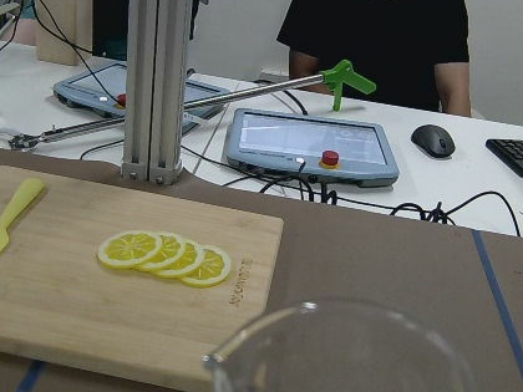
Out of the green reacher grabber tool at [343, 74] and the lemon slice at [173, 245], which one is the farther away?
The green reacher grabber tool
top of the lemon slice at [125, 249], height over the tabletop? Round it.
1 inch
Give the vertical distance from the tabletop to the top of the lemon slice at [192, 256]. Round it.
1 inch
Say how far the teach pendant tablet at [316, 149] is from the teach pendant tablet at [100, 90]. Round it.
18 inches
